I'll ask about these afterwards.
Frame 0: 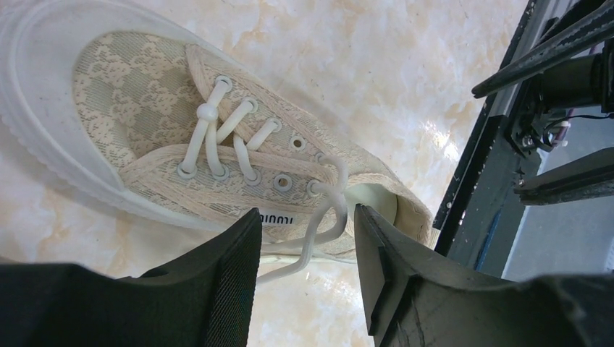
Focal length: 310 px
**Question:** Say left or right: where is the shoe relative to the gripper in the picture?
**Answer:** left

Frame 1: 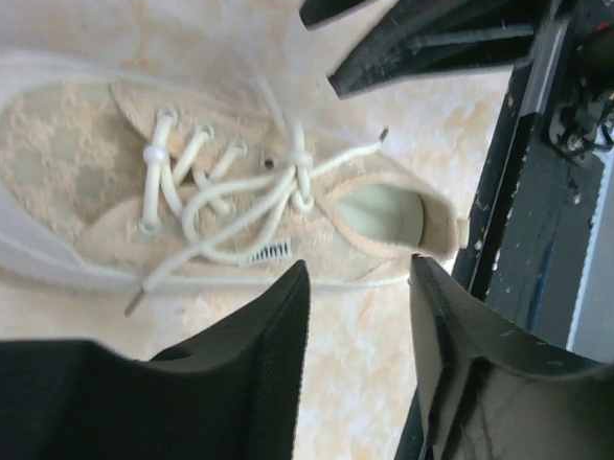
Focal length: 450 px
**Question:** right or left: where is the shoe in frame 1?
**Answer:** left

